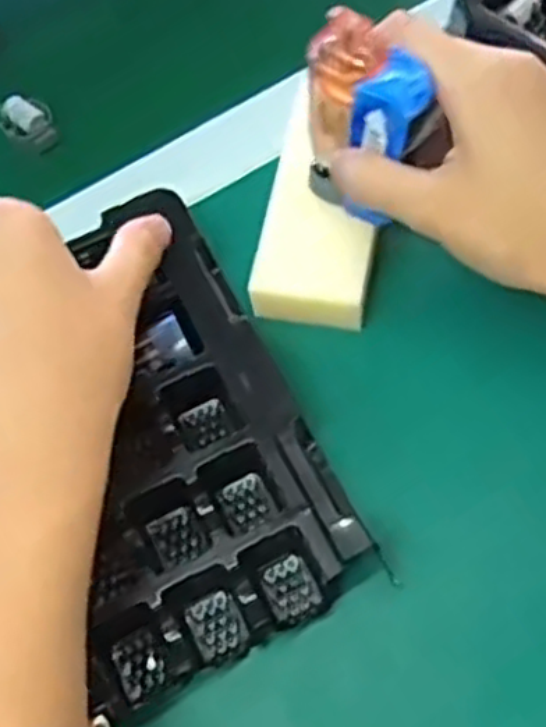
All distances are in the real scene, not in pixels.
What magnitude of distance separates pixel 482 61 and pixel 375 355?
0.135 metres

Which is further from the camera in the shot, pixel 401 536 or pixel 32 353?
pixel 401 536

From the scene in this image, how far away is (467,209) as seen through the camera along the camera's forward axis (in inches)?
13.65

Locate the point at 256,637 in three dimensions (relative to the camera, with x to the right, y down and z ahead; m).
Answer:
(-0.006, 0.110, 0.360)

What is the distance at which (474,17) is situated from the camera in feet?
1.481

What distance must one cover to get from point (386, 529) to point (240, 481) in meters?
0.067

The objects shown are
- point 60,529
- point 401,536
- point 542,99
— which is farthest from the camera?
point 401,536

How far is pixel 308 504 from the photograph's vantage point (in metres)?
0.350

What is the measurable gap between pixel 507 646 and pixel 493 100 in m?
0.218

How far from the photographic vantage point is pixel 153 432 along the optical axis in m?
0.384

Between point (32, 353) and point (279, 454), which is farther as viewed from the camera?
point (279, 454)

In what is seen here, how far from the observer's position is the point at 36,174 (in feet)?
3.730

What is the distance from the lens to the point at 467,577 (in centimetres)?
37.8

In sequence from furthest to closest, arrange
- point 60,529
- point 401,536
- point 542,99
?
point 401,536 > point 542,99 > point 60,529

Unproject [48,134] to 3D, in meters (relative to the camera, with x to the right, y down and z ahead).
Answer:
(-0.118, -0.120, 0.484)

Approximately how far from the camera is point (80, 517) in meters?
0.304

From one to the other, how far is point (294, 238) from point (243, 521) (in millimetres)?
127

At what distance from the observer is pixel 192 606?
0.363m

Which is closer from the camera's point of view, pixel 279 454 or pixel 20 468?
pixel 20 468

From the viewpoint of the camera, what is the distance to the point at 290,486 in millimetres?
356

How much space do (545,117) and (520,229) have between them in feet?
0.150

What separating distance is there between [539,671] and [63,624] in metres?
0.195

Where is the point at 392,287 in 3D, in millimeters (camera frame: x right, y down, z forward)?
(54, -34, 410)
